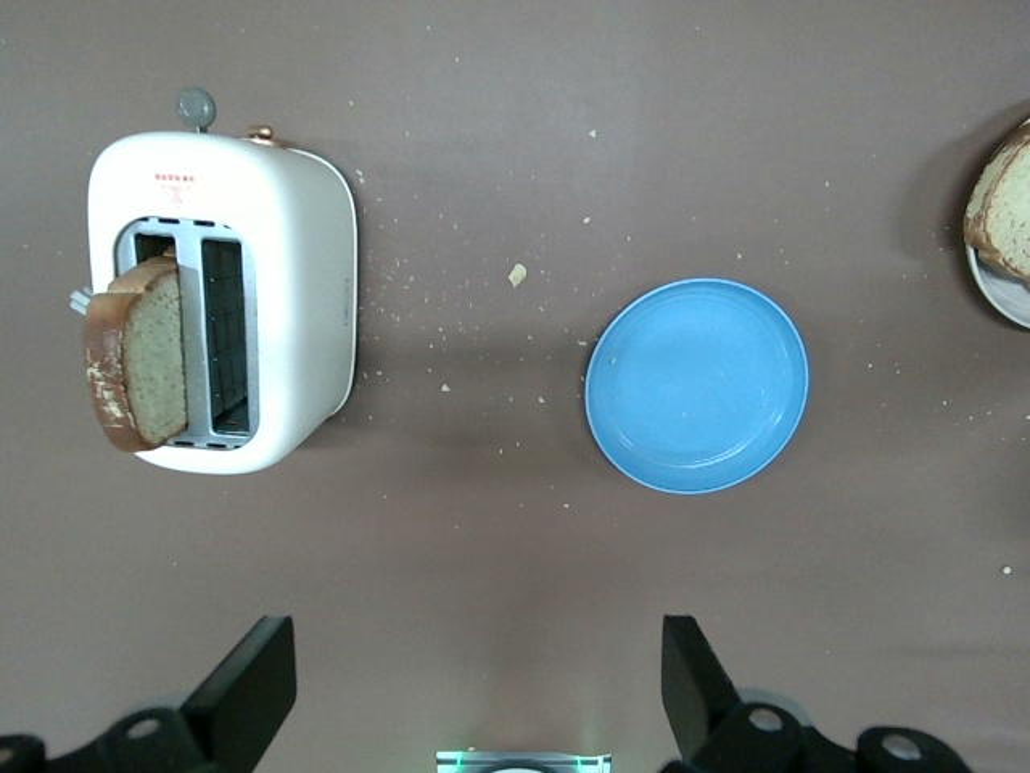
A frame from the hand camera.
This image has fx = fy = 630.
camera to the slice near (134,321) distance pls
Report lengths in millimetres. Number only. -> 343
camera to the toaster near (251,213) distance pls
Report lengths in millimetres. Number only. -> 378
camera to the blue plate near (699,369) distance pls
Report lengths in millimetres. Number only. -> 565
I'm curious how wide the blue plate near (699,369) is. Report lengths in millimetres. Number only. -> 197
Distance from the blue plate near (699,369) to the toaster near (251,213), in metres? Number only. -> 0.386
